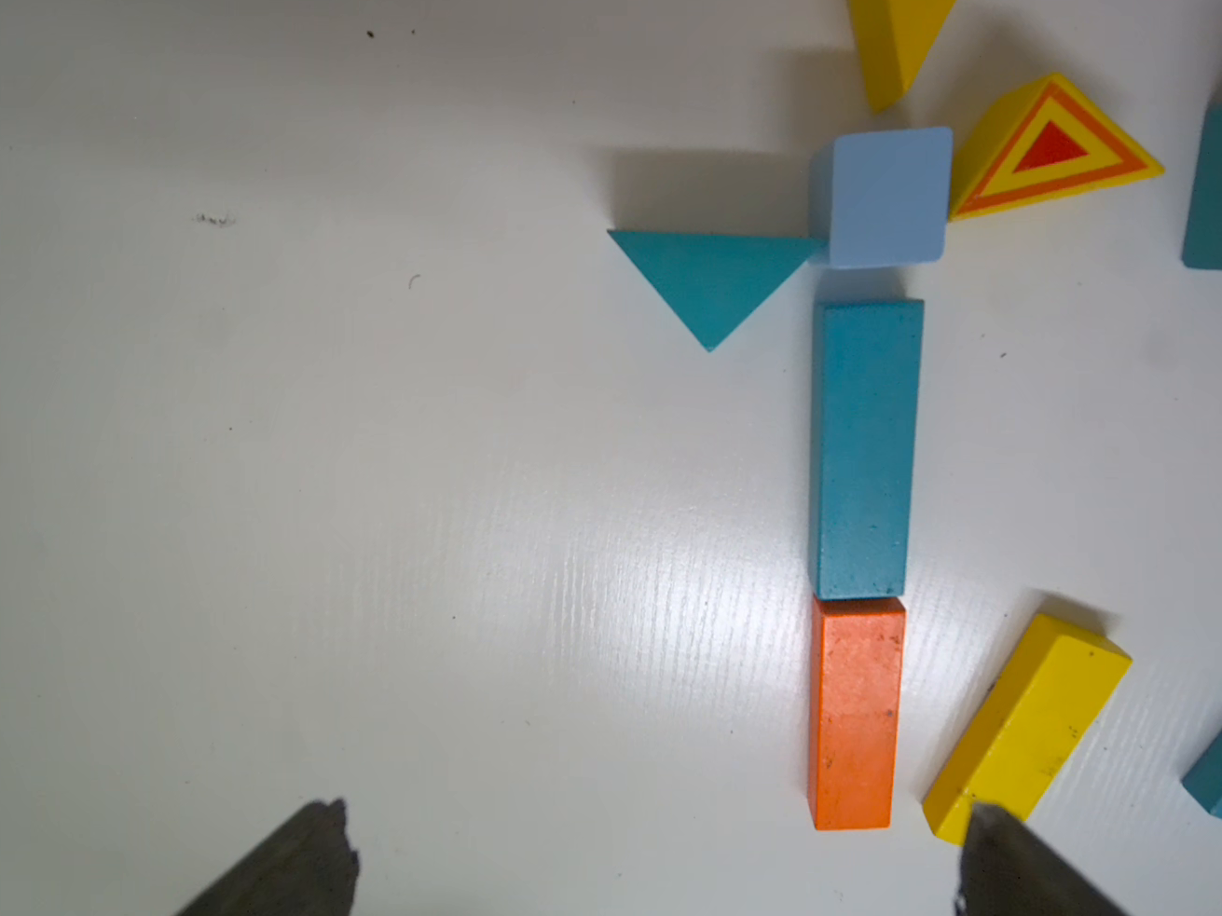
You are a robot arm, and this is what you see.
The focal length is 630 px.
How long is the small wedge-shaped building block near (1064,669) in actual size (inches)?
3.7in

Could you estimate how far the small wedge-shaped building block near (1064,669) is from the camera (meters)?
0.217m

